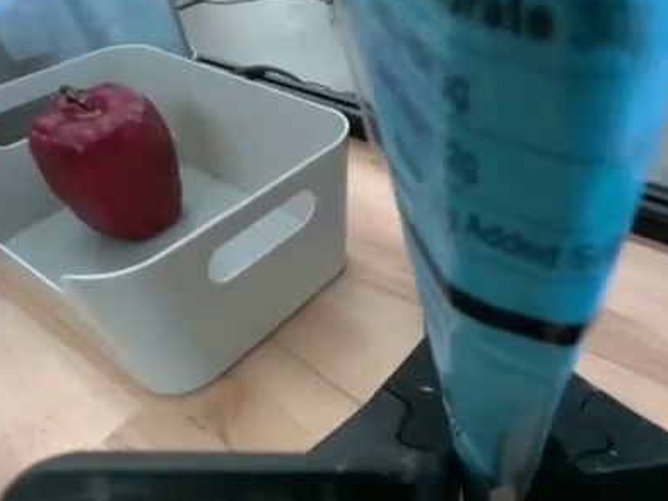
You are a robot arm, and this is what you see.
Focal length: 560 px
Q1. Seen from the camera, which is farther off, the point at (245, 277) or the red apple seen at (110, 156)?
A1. the red apple seen at (110, 156)

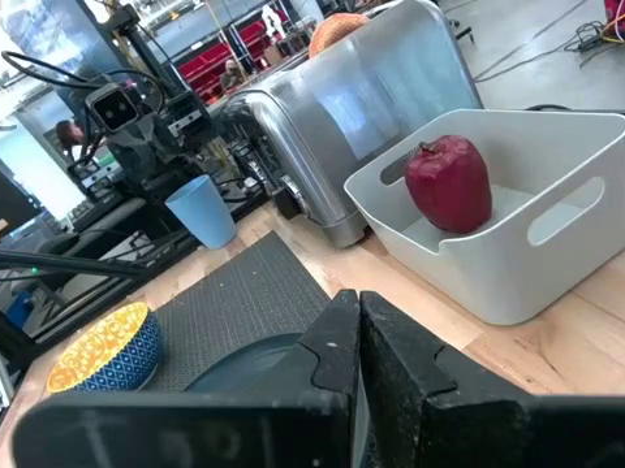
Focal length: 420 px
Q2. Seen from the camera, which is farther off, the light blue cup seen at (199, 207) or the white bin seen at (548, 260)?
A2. the light blue cup

